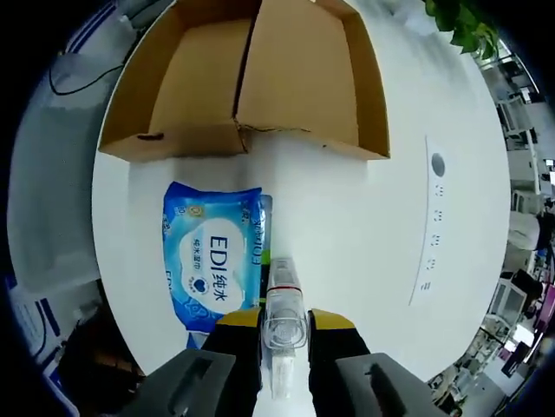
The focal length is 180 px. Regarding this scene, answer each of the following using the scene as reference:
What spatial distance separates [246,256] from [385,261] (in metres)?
0.190

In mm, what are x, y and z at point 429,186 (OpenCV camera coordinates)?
(231, -59, 223)

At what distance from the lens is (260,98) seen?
0.116 meters

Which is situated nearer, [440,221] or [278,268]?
[278,268]

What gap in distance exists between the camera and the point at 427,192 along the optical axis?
0.224 metres

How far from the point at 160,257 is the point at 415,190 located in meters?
0.376

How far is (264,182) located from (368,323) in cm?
26.4

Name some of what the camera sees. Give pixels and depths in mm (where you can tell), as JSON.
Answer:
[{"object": "small clear bottle", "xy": [284, 300]}, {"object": "slot strip", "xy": [434, 217], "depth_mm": 231}, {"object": "wipes pack", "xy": [212, 256], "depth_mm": 174}, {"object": "box", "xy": [252, 78], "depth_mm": 108}, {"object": "tabletop", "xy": [373, 252], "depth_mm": 227}]

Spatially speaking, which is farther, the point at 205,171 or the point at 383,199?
the point at 383,199

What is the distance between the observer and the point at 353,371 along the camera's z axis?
4.4 centimetres

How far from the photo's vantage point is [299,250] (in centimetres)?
21.8

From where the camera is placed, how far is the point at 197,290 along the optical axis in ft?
0.585

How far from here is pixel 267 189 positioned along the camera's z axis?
0.206 metres

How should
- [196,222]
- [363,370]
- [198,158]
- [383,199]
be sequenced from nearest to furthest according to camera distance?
1. [363,370]
2. [196,222]
3. [198,158]
4. [383,199]

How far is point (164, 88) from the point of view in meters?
0.169

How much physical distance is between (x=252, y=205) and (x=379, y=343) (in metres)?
0.327

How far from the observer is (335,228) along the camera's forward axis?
21.8cm

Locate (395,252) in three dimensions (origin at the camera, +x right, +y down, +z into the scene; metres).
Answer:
(0.159, 0.042, 0.231)
